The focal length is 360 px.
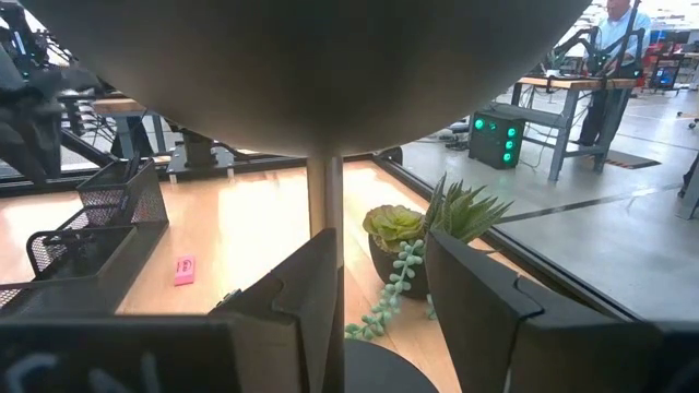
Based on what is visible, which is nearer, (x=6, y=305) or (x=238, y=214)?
(x=6, y=305)

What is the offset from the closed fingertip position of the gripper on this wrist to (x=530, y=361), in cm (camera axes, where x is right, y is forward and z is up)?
(1.9, -5.1, -0.9)

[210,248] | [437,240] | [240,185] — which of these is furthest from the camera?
[240,185]

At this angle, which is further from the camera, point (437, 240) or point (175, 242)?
point (175, 242)

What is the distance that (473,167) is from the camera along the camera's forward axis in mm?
3166

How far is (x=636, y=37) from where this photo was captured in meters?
2.697

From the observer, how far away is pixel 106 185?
424mm

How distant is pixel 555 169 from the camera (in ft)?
9.331

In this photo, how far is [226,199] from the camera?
2.045ft

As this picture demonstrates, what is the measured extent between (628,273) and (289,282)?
217.0 centimetres

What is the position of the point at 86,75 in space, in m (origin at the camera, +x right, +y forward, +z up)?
(-0.272, 0.361, 0.125)

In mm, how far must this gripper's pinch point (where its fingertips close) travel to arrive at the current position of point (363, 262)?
337

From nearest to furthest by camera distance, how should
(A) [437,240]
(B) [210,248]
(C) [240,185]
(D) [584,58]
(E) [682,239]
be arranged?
(A) [437,240]
(B) [210,248]
(C) [240,185]
(E) [682,239]
(D) [584,58]

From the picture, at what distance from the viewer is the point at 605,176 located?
115.51 inches

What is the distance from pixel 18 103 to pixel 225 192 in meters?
0.325

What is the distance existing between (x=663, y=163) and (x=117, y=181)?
13.758 ft

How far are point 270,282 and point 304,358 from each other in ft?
0.054

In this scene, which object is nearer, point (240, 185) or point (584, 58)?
point (240, 185)

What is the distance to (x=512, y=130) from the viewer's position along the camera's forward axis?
3019mm

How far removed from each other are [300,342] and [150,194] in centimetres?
51.1

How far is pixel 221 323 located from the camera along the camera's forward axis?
0.114 ft

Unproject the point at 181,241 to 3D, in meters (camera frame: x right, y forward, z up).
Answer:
(-0.233, 0.486, -0.061)

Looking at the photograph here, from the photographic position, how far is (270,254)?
1.500ft

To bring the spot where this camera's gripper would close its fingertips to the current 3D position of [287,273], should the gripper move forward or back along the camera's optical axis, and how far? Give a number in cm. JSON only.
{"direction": "back", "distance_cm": 3.3}

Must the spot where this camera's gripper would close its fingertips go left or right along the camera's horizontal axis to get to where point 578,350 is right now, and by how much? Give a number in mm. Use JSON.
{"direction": "right", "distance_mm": 20}

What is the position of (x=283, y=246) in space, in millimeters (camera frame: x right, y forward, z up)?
(-92, 478, -66)

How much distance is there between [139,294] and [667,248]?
8.212ft
